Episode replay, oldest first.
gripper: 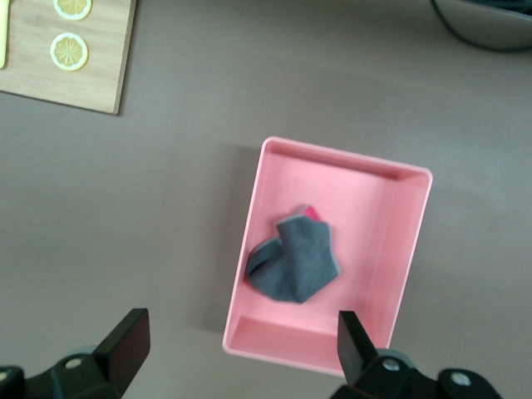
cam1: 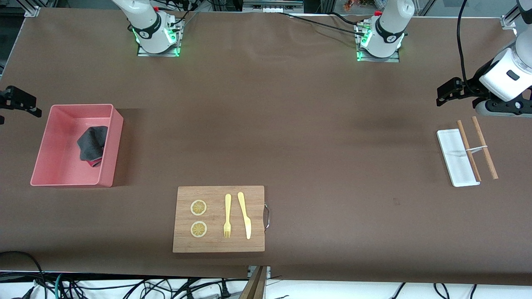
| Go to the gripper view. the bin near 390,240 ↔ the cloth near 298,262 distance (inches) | 6 |
